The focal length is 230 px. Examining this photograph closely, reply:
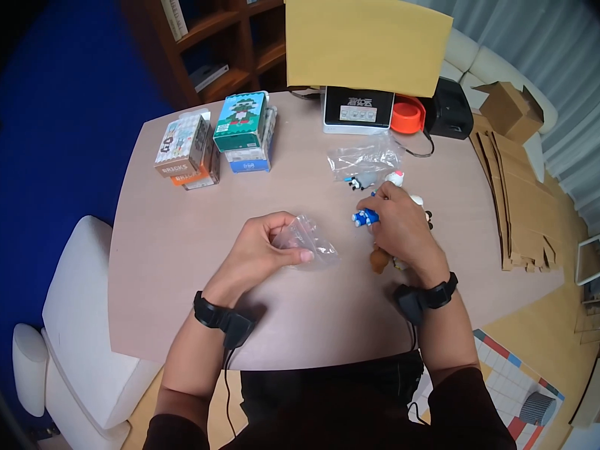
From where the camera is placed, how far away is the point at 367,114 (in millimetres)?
448

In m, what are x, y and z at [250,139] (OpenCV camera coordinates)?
(-0.085, -0.144, 0.365)

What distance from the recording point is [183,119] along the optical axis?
0.377m

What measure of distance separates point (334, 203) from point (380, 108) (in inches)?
9.33

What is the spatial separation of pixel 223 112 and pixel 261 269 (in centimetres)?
29.1

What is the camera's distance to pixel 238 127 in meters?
0.358

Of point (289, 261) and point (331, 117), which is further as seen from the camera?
point (331, 117)

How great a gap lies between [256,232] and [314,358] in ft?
0.754

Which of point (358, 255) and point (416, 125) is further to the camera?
point (416, 125)

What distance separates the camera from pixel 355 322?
363mm

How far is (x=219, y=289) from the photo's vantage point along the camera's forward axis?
0.292 meters

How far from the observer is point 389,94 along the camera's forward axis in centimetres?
40.4

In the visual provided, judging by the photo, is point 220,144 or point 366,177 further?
point 366,177

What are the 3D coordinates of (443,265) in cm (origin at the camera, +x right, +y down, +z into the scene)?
(20.8, 5.7, 28.6)

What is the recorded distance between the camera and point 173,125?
0.377 m

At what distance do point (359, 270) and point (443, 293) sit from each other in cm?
15.4

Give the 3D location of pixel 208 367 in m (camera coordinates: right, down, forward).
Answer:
(-0.141, 0.210, 0.278)

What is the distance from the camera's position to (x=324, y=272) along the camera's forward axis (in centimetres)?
39.2

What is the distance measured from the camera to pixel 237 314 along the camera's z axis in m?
0.285

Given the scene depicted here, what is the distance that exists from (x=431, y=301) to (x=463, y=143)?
1.528 feet

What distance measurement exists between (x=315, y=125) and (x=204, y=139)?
0.814 ft

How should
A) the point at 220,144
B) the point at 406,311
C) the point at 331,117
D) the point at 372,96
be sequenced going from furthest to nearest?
the point at 331,117 > the point at 372,96 > the point at 220,144 > the point at 406,311

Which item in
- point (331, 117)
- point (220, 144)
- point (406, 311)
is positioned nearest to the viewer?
point (406, 311)
